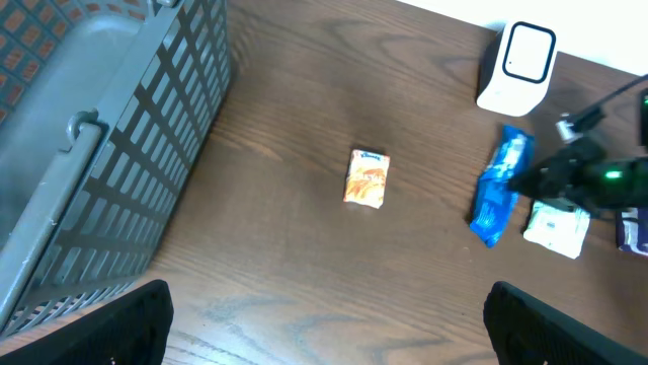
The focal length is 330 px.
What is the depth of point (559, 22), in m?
0.537
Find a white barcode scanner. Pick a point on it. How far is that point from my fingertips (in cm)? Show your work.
Where the fingertips would meet: pixel (322, 299), depth ≈ 9.5 cm
White barcode scanner: pixel (518, 60), depth ≈ 48.3 cm
Forward = object depth - fingertip depth = 48.3 - 9.5 = 38.8 cm
Right of the fingertips ≈ 28.7 cm
Down from the fingertips ≈ -21.5 cm
Straight-line distance = sqrt(forward^2 + right^2 + down^2) = sqrt(38.8^2 + 28.7^2 + (-21.5)^2) = 52.8 cm
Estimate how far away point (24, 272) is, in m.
0.168
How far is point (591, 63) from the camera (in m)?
0.592
